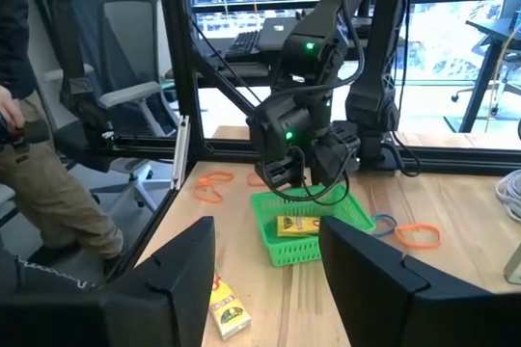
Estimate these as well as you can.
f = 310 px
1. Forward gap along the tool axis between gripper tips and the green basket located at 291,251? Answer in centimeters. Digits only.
26.3
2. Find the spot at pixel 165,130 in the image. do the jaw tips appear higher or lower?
lower
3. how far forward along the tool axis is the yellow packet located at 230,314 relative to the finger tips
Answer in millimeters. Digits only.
190
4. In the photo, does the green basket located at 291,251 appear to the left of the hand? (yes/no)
no
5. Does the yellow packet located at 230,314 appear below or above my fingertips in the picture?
below
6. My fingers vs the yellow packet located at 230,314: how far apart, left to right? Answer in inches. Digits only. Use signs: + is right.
-1.1
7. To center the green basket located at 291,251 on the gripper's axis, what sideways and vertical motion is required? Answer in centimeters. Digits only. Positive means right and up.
5.4, -19.3
